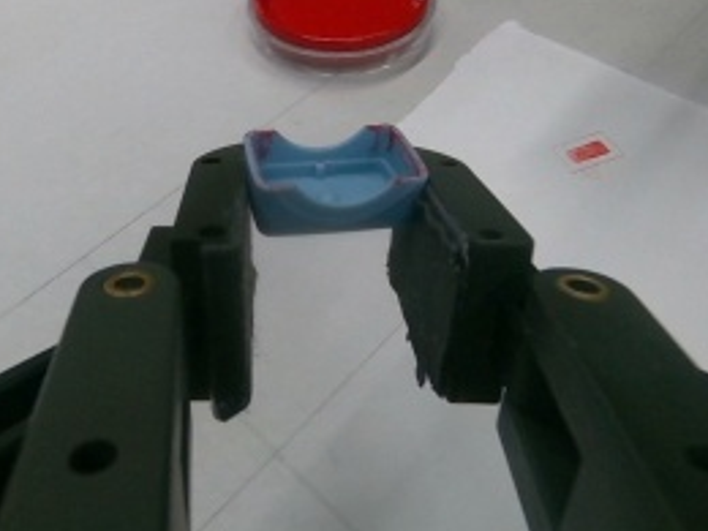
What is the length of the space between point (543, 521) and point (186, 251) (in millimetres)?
57

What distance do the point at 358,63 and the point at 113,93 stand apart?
0.333 ft

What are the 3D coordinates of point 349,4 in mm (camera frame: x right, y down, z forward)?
(-2, -111, 251)

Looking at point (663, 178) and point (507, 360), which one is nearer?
point (507, 360)

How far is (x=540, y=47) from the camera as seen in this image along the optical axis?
0.257 meters

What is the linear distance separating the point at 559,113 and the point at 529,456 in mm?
182

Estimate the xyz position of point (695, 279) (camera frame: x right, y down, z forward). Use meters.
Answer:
(0.103, 0.004, 0.193)

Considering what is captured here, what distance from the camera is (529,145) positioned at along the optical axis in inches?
8.79

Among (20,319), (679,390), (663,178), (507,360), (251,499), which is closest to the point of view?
(679,390)

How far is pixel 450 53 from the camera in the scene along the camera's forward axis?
0.831 feet

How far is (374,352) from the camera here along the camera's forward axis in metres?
0.174

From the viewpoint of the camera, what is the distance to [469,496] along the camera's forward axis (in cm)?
15.3

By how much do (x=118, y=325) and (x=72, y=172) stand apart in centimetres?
16.5

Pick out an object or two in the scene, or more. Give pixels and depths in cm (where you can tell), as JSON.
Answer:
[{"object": "blue cap", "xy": [333, 181]}, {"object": "sheet", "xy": [660, 224], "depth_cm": 20.5}, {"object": "red dish", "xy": [341, 1], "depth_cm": 25.2}]

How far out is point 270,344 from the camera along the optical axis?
6.82 inches

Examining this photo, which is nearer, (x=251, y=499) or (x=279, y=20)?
(x=251, y=499)

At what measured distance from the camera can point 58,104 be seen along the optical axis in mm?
228

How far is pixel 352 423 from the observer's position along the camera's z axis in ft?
0.530
